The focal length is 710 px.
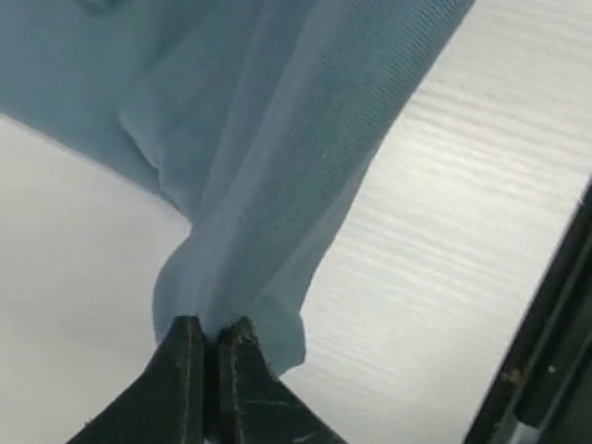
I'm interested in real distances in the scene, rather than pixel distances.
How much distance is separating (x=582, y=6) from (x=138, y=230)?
0.633 ft

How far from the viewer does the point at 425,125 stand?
0.285 meters

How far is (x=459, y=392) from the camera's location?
0.306 metres

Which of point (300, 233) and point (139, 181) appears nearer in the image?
point (300, 233)

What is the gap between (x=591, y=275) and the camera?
0.292 meters

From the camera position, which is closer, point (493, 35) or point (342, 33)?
point (342, 33)

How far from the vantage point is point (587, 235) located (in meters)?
0.291

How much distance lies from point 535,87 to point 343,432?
0.533ft

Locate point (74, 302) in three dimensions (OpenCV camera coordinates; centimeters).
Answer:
(-9.9, 3.6, 30.8)

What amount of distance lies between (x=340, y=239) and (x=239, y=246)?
0.523 ft

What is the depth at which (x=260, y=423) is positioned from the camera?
88 mm

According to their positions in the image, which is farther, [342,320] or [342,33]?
[342,320]

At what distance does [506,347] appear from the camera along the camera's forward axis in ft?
0.988

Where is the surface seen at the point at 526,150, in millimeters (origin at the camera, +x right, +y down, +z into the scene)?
(88, -27, 286)

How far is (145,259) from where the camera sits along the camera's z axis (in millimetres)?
302

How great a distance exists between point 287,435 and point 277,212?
0.062 m

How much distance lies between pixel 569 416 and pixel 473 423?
37mm

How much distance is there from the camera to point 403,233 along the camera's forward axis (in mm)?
294

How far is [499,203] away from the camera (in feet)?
0.951

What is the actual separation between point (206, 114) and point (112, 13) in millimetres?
57

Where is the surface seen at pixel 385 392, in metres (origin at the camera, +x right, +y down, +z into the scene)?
(0.038, 0.074, 0.308)
